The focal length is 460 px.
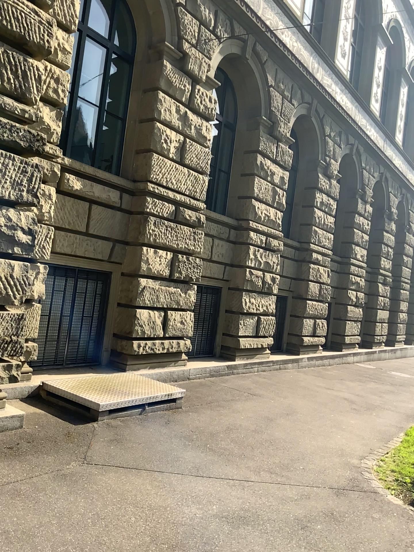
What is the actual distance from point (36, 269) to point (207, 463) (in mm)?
2561

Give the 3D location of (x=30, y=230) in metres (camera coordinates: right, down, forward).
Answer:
(-1.80, -0.40, 4.71)

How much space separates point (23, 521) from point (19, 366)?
2.03 m

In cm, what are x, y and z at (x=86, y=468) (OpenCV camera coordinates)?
(-100, 164, 381)

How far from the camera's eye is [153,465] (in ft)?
13.1

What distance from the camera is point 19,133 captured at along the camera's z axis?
4.50m

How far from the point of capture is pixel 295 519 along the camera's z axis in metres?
3.39

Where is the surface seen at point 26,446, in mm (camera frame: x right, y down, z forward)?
(-1586, 1551, 4039)

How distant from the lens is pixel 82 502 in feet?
10.7

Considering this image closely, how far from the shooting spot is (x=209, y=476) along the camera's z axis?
396 centimetres

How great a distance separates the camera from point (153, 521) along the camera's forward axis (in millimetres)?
3131

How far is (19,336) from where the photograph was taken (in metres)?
4.61

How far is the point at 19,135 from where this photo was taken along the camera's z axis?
14.7 ft

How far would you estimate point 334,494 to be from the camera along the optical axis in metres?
3.84
